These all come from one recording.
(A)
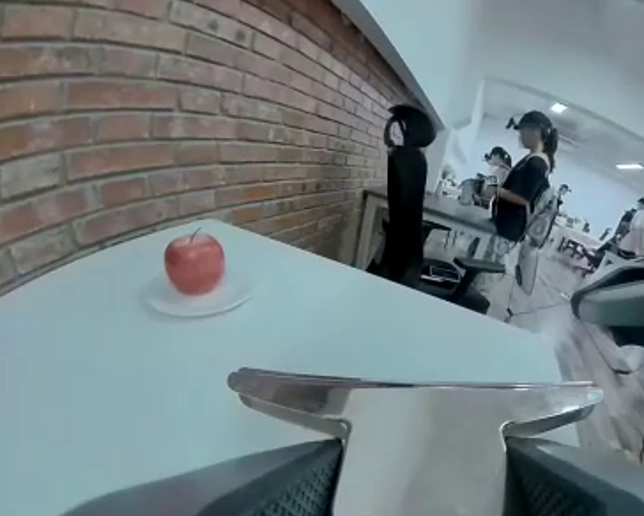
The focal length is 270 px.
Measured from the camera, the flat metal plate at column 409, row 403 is 3 inches away.
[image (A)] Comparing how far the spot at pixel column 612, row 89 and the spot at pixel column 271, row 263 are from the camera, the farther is the spot at pixel column 612, row 89.
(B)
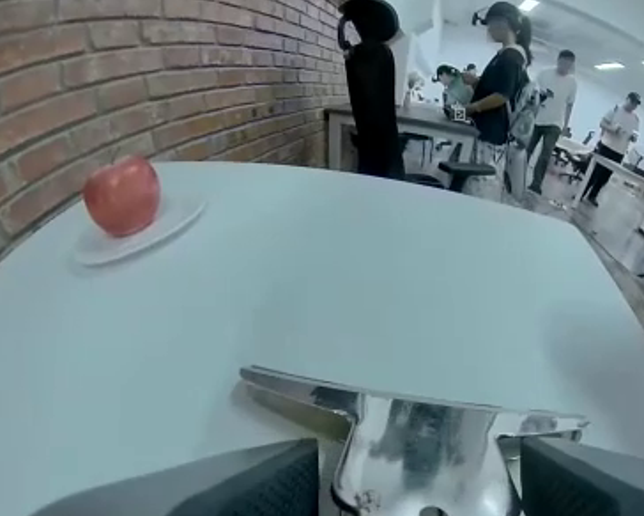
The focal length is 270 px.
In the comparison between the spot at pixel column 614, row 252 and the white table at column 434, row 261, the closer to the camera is the white table at column 434, row 261.
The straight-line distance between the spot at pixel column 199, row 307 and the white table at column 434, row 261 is 7 inches.
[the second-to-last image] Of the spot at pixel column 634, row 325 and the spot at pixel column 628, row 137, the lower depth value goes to the spot at pixel column 634, row 325.
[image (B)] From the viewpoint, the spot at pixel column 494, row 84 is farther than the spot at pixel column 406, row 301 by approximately 42 inches.
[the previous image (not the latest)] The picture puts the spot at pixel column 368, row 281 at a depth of 19 inches.
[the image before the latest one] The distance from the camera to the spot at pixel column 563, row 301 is 88 inches.
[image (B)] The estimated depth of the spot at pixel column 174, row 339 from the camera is 7 inches.
